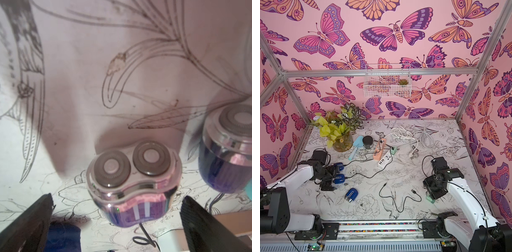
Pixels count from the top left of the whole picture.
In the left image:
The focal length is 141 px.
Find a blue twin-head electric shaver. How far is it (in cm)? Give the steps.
Position in the image: (132, 185)
Edges: (91, 196), (181, 170)
Size in pixels = sqrt((181 - 91)^2 + (196 - 170)^2) = 94 px
Real size: about 5.4 cm
Distance = focal length * real size / size in pixels = 141 * 5.4 / 94 = 8.1 cm
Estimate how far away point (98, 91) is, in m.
0.071
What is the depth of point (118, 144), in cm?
9.7
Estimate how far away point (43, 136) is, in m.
0.083
